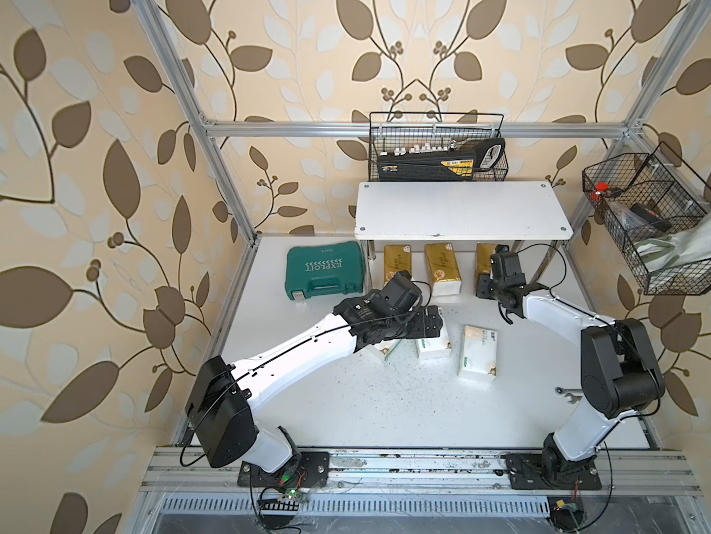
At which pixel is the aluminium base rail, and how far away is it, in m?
(413, 472), 0.767 m
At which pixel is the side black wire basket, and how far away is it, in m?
(626, 197), 0.895 m
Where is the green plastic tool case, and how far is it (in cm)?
(314, 270), 106.6 cm
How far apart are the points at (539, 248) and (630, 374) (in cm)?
39.1
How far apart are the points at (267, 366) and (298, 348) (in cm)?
4.9
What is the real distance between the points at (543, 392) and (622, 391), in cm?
39.8
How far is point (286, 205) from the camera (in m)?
1.17
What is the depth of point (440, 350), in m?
0.89
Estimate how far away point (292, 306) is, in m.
1.05
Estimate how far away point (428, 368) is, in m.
0.91
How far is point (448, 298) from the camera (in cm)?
97.8
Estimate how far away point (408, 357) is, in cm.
93.6
